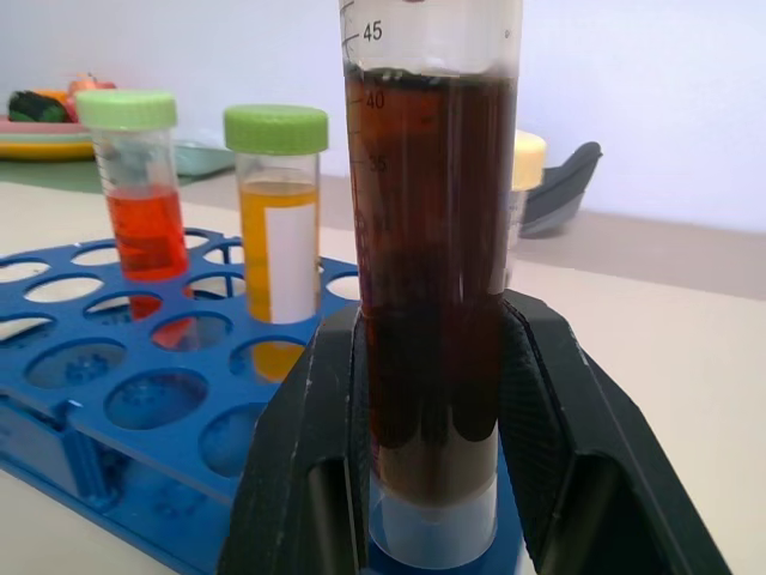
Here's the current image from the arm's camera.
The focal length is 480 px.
Q: Sanity check: how long is the green cap at column 272, row 131 really? Report lengths in metres. Digits only.
A: 0.034
Q: Depth of the green cap at column 272, row 131 from the viewer? Report lengths in metres. Digits only.
A: 0.152
